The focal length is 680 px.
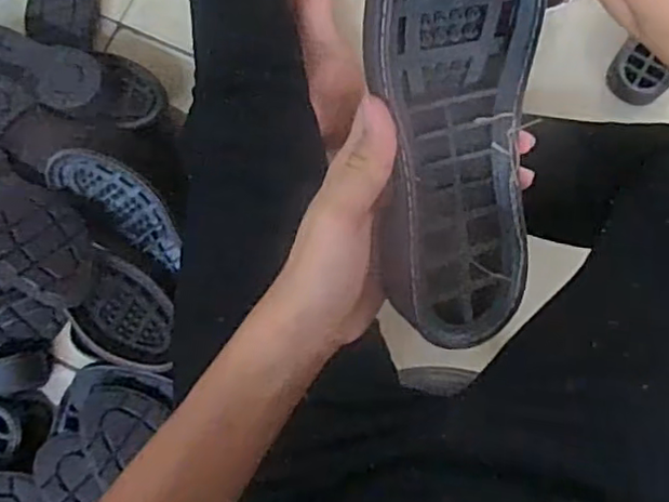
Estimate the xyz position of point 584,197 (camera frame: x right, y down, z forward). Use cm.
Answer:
(23.8, -5.4, 63.8)

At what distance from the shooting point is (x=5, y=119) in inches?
29.70

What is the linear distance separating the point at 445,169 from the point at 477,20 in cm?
7.6

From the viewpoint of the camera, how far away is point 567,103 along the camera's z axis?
0.800 meters

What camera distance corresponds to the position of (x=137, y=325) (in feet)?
2.465

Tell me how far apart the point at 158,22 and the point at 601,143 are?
1.941ft

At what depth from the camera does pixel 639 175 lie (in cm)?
61.9

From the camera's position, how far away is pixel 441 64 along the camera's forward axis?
0.330 m

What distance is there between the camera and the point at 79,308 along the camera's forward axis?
71.9 cm

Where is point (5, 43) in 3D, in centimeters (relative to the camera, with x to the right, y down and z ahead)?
(-38.8, -25.0, 80.0)

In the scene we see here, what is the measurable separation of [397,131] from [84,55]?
1.968 ft

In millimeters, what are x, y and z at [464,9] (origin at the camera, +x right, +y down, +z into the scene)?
(65, -120, 322)

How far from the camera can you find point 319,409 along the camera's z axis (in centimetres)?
50.5

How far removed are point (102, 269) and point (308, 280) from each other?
0.462 metres

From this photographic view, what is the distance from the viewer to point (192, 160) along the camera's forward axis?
682 millimetres

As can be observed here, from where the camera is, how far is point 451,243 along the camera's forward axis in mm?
351
